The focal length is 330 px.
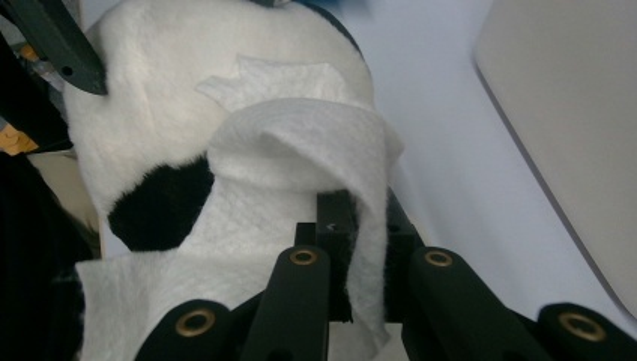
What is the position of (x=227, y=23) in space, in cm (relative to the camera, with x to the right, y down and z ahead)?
(-3.4, -5.9, 12.2)

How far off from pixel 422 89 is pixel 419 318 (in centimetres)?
23.2

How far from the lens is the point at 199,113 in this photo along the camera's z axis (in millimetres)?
118

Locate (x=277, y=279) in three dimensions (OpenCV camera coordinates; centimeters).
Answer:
(-0.8, 1.9, 6.4)

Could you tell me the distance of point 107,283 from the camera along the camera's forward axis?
0.152 metres

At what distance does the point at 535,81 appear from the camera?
0.675 feet

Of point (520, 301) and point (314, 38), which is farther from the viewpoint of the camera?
point (520, 301)

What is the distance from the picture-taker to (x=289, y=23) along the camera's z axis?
12.9cm

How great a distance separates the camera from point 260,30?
0.409 ft

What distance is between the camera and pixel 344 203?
0.294 ft

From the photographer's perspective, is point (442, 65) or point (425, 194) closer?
point (425, 194)

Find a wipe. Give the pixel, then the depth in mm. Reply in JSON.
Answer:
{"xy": [301, 173], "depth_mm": 92}

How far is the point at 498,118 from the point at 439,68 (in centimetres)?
6.3

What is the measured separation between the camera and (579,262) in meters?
0.208

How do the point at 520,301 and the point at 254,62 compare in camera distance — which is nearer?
the point at 254,62

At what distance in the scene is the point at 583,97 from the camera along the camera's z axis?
0.573 feet

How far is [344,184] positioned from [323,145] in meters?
0.012

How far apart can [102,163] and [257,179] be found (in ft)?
0.235
